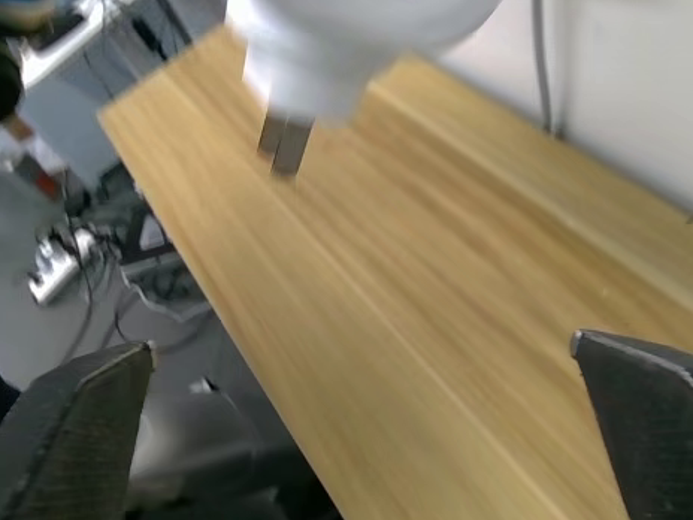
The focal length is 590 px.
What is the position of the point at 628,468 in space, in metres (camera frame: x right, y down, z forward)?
(0.040, 0.030, 0.084)

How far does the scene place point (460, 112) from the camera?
0.49 m

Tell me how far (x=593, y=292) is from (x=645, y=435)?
301 millimetres

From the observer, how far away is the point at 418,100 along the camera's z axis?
1.686 feet

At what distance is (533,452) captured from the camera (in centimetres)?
31.8

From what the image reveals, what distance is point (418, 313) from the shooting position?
0.39 meters

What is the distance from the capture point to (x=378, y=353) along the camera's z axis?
0.39 meters

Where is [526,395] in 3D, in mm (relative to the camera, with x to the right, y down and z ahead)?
(103, 78, 337)

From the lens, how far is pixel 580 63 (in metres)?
0.40

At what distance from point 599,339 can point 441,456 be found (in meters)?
0.26

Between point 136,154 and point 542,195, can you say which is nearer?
point 542,195

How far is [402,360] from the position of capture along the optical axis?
376 mm

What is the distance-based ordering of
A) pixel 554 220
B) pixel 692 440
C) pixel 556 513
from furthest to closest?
pixel 554 220
pixel 556 513
pixel 692 440

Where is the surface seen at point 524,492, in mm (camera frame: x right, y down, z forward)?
(95, 124, 308)

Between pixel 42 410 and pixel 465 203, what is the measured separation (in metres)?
0.39

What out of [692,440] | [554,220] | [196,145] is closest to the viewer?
[692,440]

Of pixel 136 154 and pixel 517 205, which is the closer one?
pixel 517 205

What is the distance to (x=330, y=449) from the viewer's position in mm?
362

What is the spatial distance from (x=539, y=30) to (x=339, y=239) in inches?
7.91

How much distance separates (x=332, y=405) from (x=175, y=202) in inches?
10.83

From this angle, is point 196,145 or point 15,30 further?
point 196,145

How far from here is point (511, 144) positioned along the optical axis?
1.490 ft

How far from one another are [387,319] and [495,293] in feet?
0.24
